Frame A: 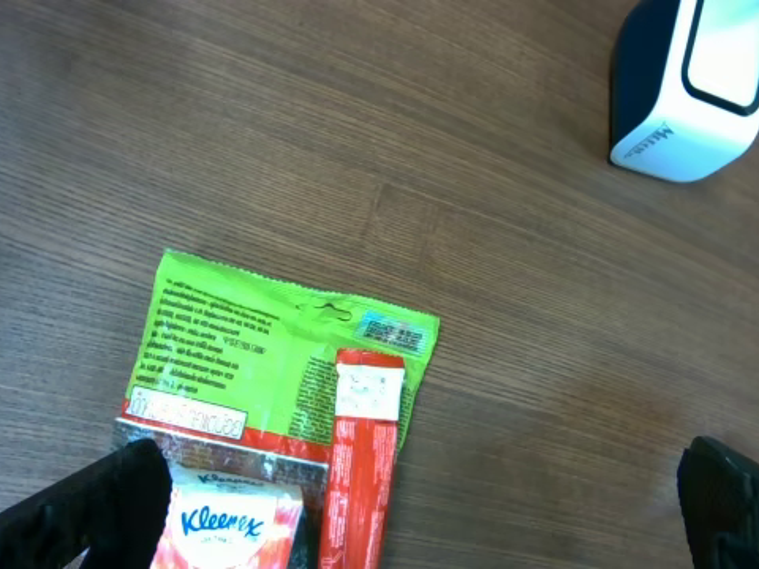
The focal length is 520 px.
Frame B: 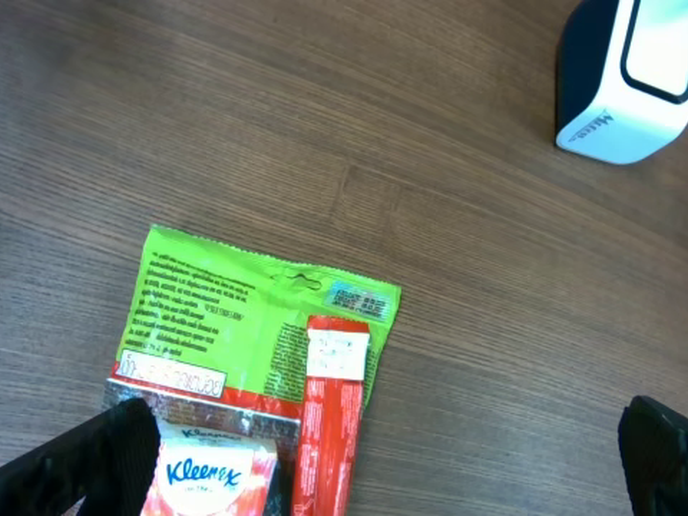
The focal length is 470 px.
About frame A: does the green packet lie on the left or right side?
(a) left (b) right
(a) left
